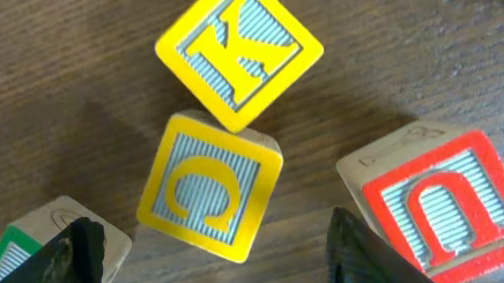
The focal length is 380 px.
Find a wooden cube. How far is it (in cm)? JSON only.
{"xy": [434, 188], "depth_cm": 8.6}
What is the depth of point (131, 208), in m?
0.13
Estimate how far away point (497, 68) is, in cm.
11.1
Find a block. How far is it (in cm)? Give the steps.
Position in the image: (238, 47)
Edges: (193, 6), (280, 93)
Span in the image = sqrt((280 - 193)^2 + (93 - 6)^2) = 123 px
Physical span ≈ 3.0 cm
Distance = focal length * physical span / span in the image = 380 * 3.0 / 123 = 9.3 cm
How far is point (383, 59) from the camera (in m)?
0.12
